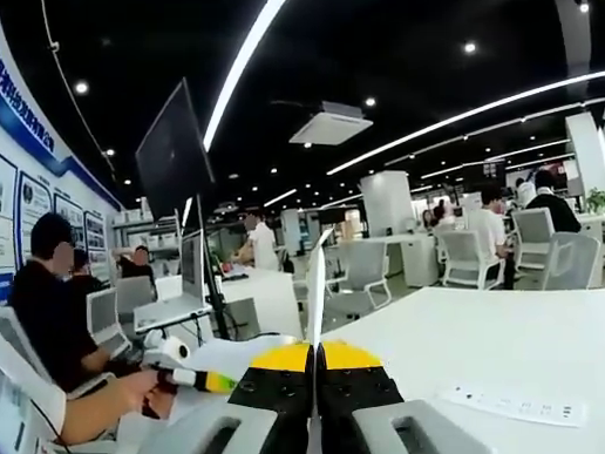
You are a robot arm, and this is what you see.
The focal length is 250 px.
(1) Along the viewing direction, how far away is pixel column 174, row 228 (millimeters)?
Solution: roughly 4606 mm
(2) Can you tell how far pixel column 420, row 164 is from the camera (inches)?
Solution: roughly 216.3 in
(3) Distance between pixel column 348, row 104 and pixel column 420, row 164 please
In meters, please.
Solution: roughly 3.139 m
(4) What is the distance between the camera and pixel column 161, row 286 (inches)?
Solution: roughly 65.3 in
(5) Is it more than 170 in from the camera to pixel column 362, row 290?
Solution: no
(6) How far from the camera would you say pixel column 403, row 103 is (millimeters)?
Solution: roughly 3264 mm
